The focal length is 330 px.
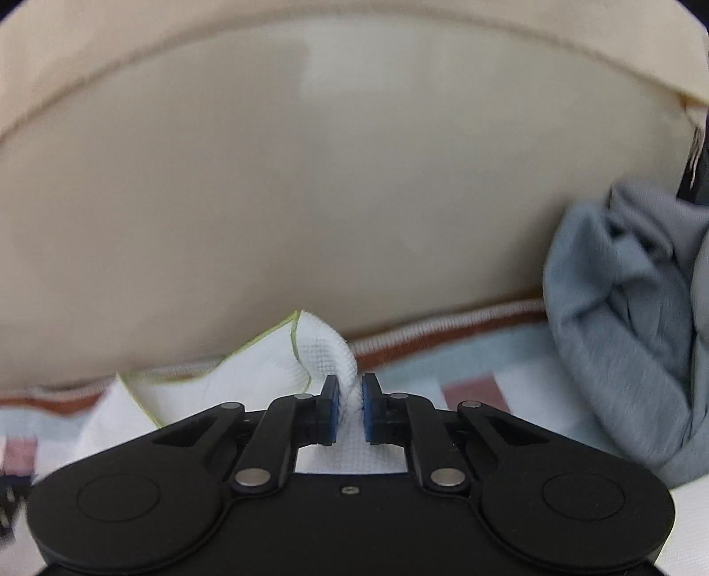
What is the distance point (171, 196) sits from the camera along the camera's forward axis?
0.504 ft

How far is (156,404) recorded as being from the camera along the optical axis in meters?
0.204

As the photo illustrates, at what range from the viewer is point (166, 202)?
0.507 ft

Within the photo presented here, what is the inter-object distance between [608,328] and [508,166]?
0.153 m

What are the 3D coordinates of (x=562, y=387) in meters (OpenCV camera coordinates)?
(0.167, 0.065, 0.210)

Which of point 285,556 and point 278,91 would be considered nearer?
point 285,556

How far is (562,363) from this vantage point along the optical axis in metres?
0.225

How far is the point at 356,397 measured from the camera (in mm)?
116

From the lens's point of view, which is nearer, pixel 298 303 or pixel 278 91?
pixel 278 91

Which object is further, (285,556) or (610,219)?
(610,219)

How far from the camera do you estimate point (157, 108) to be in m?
0.121

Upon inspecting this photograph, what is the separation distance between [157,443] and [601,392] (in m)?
0.251

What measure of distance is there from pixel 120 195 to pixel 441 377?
23.9 cm

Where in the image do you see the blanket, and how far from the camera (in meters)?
(443, 359), 0.236 meters

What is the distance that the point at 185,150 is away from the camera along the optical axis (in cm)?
14.0

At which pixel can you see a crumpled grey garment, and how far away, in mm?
(629, 310), 213 mm

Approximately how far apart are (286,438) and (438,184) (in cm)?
17.3

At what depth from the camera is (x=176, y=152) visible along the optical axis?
13.9 centimetres

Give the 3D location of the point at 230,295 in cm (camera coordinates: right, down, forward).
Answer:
(-7.6, -0.6, 20.5)
